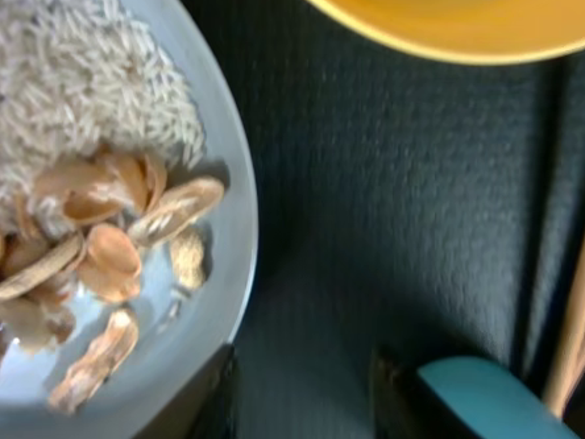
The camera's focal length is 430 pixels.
**Question:** Is the grey-white plate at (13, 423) to the gripper's left or to its right?
**Answer:** left

**Question:** Along the approach direction, how far must the gripper still advance to reach the grey-white plate, in cm?
**Answer:** about 3.1 cm

**Question:** Before grasping, in my camera's picture, do I need to go up or down to point straight at the grey-white plate?
**Answer:** down

